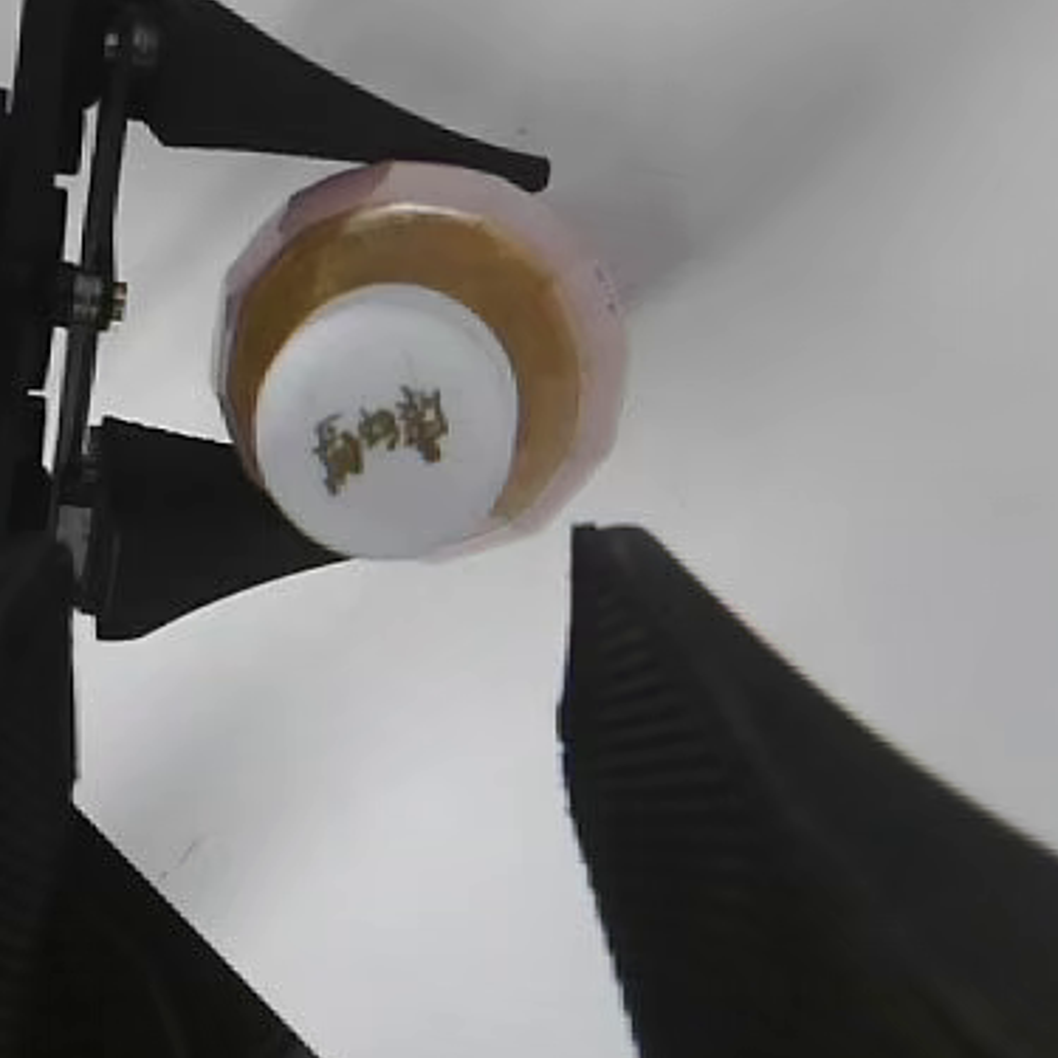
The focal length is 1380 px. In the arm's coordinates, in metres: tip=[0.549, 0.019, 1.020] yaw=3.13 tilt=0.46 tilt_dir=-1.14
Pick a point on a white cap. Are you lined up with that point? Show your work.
White cap: at (387, 396)
Spot straight below the gripper: (398, 542)
Error right in the picture ~ -0.002 m
Error up in the picture ~ 0.018 m
Picture right, in the arm's axes = (cos(yaw), sin(yaw)) = (cos(3.13), sin(3.13)) = (-1.000, 0.012)
Picture up, in the arm's axes = (-sin(yaw), cos(yaw)) = (-0.012, -1.000)
Move = error right * picture right + error up * picture up = -0.002 * (-1.000, 0.012) + 0.018 * (-0.012, -1.000) = (0.002, -0.018) m
Goal = tip + move = (0.549, 0.019) + (0.002, -0.018) = (0.551, 0.001) m
Distance to move = sqrt(0.002**2 + (-0.018)**2) = 0.018 m
Lined up (within 0.02 m)? 0.018 < 0.02, so yes
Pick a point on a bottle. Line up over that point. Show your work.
Bottle: at (418, 339)
Spot straight below the gripper: (398, 542)
Error right in the picture ~ 0.002 m
Error up in the picture ~ 0.025 m
Picture right, in the arm's axes = (cos(yaw), sin(yaw)) = (cos(3.13), sin(3.13)) = (-1.000, 0.012)
Picture up, in the arm's axes = (-sin(yaw), cos(yaw)) = (-0.012, -1.000)
Move = error right * picture right + error up * picture up = 0.002 * (-1.000, 0.012) + 0.025 * (-0.012, -1.000) = (-0.002, -0.025) m
Goal = tip + move = (0.549, 0.019) + (-0.002, -0.025) = (0.547, -0.006) m
Distance to move = sqrt((-0.002)**2 + (-0.025)**2) = 0.025 m
Lined up to begin with (within 0.02 m)? 0.025 >= 0.02, so no
